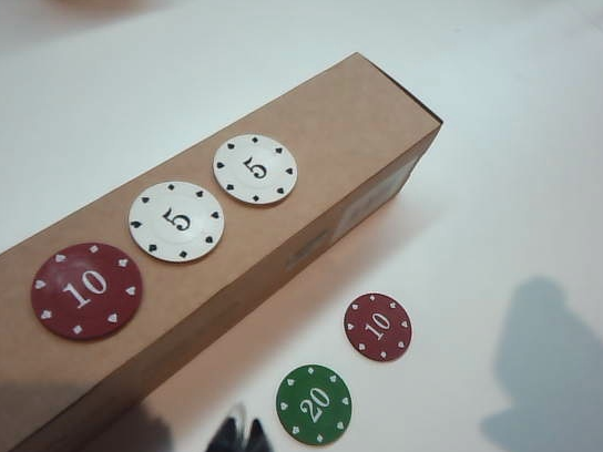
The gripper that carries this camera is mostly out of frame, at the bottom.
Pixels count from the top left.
Along the tool axis, the dark red chip near x=87, y=291 sits beyond the tool tip by nine centimetres.
With the gripper as reference, the green chip near x=314, y=400 sits to the right.
As far as I can tell, the rectangular box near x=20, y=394 is seventeen centimetres from the camera.
In camera coordinates, the green chip near x=314, y=400 has a depth of twenty-five centimetres.
